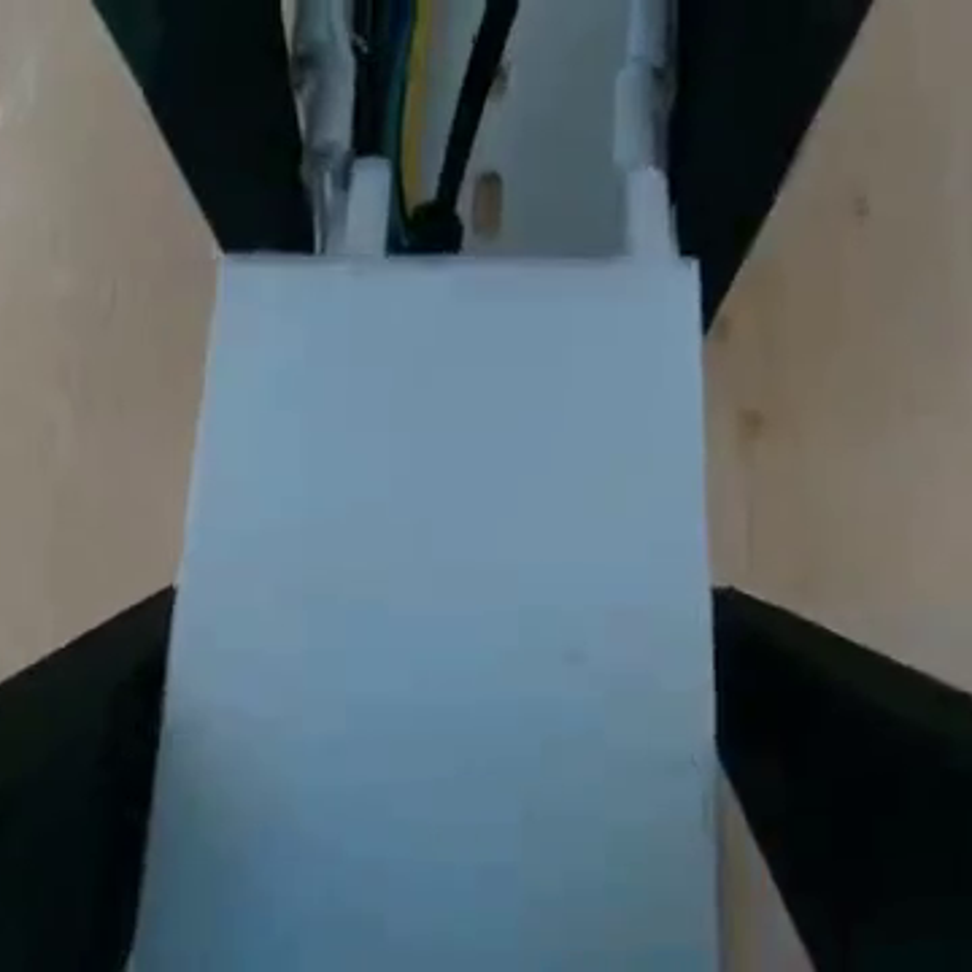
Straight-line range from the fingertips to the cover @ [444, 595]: 0.027 m.
